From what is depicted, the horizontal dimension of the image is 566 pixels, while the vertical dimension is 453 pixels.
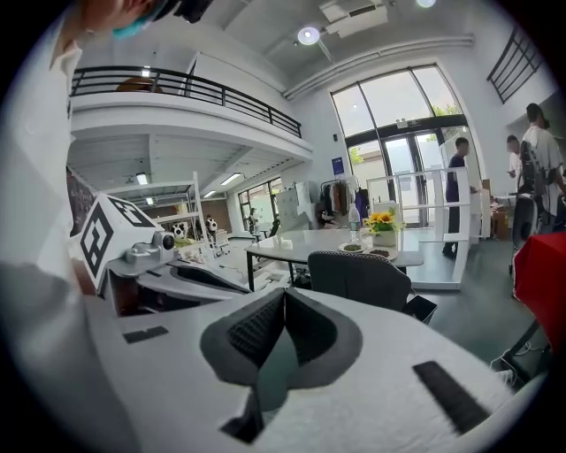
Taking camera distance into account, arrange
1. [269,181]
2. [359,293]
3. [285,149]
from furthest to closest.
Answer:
[269,181] → [285,149] → [359,293]

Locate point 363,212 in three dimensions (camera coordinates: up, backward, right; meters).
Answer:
(0.224, -2.951, 1.897)

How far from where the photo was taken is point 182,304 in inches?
3.30

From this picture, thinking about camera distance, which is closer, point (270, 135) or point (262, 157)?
point (270, 135)

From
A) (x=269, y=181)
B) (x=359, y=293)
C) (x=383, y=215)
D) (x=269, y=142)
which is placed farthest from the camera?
(x=269, y=181)

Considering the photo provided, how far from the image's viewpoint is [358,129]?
3.007 meters

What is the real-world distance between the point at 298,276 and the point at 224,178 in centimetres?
404.6

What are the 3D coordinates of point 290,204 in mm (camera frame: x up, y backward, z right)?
(560, -4283, 193)

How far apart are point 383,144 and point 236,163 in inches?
156.46

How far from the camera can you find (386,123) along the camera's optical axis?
8.284 feet

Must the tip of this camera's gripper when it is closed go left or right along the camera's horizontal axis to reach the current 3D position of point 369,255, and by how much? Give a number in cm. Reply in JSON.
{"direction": "right", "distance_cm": 27.5}

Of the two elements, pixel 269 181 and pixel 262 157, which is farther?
pixel 269 181

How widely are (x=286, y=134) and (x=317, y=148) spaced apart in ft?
4.081

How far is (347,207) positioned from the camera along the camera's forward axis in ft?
10.386

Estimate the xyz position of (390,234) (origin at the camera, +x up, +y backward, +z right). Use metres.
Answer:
(-0.061, -0.574, 0.539)

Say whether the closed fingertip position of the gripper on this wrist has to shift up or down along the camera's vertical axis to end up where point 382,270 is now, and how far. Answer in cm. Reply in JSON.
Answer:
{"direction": "down", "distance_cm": 9.8}

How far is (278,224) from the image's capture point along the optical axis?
3707 millimetres

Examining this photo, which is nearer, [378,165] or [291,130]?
[378,165]

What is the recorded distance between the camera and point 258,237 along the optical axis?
373.7cm

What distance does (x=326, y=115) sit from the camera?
3.212 m

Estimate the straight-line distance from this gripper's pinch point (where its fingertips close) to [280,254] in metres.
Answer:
0.728

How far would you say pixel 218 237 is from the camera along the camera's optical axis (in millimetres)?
4616

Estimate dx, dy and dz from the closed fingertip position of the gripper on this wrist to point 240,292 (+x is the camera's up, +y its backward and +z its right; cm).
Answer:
(-1.4, -0.8, -3.5)

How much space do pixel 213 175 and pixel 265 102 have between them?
2757mm

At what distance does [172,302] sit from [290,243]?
96.2 cm

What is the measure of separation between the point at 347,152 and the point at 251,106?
269.8 centimetres

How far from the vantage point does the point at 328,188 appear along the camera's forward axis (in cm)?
336.6
